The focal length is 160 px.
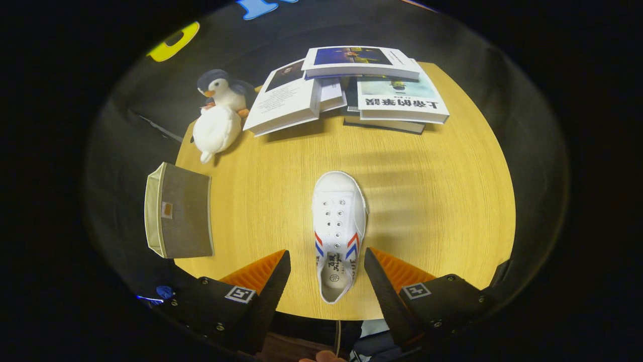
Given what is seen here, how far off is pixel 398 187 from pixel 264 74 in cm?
62.2

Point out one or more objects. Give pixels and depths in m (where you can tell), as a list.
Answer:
- stuffed penguin [228,96]: 0.336 m
- white canvas shoe [338,231]: 0.232 m
- round wooden table [432,200]: 0.246 m
- grey fabric storage box [179,211]

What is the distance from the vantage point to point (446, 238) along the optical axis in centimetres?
22.4

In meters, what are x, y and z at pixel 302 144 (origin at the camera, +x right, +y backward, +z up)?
(-0.055, -0.345, 0.107)

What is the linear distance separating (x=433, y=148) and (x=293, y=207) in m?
0.306

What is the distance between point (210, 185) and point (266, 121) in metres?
0.301

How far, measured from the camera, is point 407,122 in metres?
0.251

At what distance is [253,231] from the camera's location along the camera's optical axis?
0.334 m

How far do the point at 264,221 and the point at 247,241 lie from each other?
0.079m

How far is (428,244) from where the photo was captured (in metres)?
0.233

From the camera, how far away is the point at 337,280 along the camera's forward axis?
209mm

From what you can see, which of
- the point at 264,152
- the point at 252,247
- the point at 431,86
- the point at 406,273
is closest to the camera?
the point at 406,273

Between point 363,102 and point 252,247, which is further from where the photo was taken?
point 252,247

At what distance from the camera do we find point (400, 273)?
9.6 centimetres

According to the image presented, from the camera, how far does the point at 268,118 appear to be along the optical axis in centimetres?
27.7

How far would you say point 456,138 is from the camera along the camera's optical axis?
247 millimetres

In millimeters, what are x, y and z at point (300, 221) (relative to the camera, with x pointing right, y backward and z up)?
(-52, -309, -76)

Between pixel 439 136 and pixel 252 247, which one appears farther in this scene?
pixel 252 247
